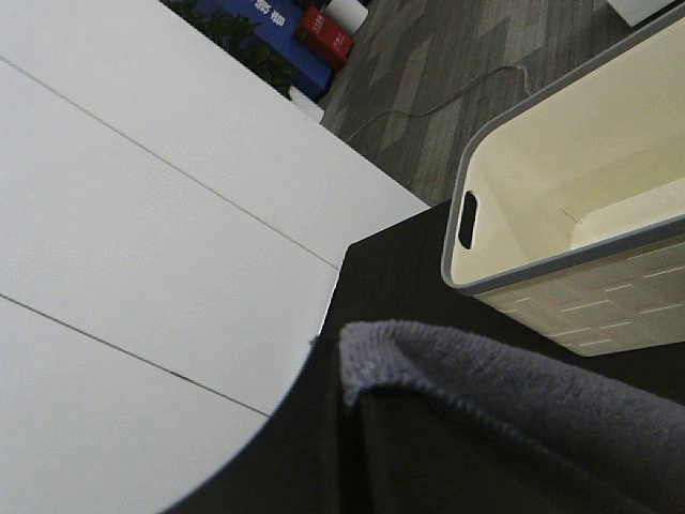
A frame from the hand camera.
> What's the range from the camera to the surface at <211, 495>? Answer in a sentence.
The surface at <211, 495> lies at roughly 6 cm from the camera.
> Who's closer to the camera, the surface at <416, 70> or the surface at <632, 142>? Answer in a sentence.
Looking at the surface at <416, 70> and the surface at <632, 142>, the camera sits closer to the surface at <632, 142>.
> I'm trying to tell which is farther from the camera, the surface at <303, 335> or the surface at <56, 422>. Answer in a sentence.
Of the surface at <303, 335> and the surface at <56, 422>, the one farther from the camera is the surface at <303, 335>.
> the surface at <274, 28> further from lens than the surface at <420, 163>
yes
